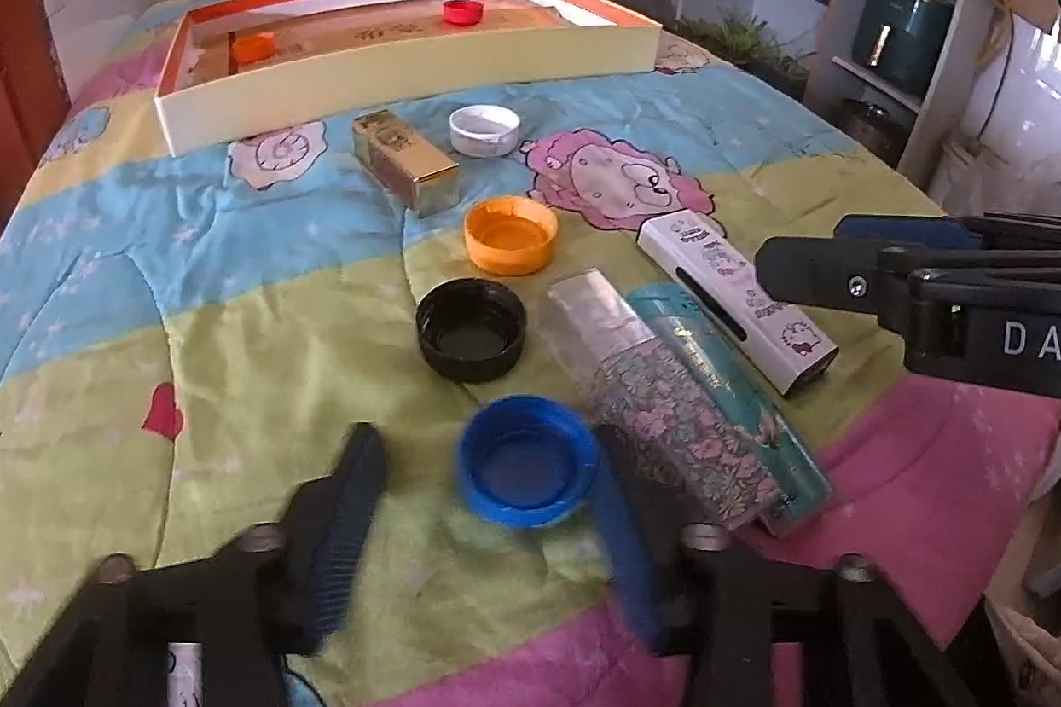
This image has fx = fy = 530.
- Could a parallel gripper set to 2 in close around the orange cap at 510,234? Return a boolean.
- true
- how far between the shallow orange-rimmed box at 610,37 and the red cap at 463,14
[inches] Tell me briefly.
- Best guess: 4.7 in.
- What's the distance from my viewpoint to the orange cap at 510,234 (inches)? Tell me briefly.
- The orange cap at 510,234 sits about 7.0 in away.
